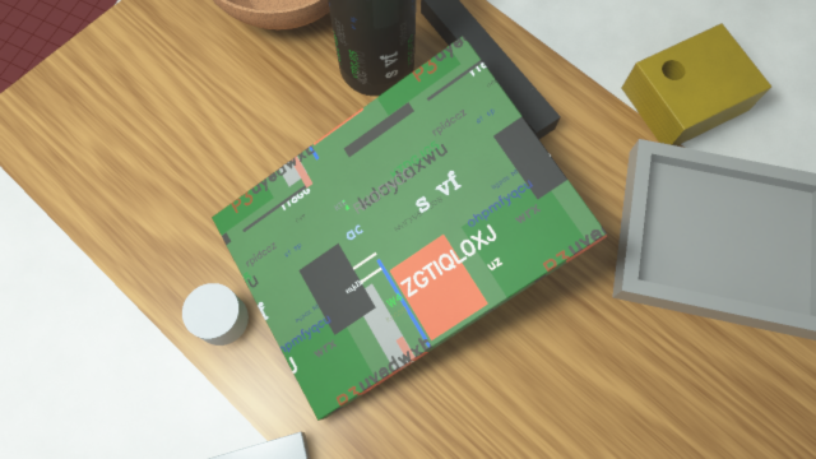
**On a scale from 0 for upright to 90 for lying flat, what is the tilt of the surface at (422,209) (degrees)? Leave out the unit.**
71

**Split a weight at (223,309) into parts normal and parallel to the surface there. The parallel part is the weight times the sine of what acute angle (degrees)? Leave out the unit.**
0

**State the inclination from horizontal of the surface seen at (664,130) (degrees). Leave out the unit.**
90

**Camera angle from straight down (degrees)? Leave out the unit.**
19

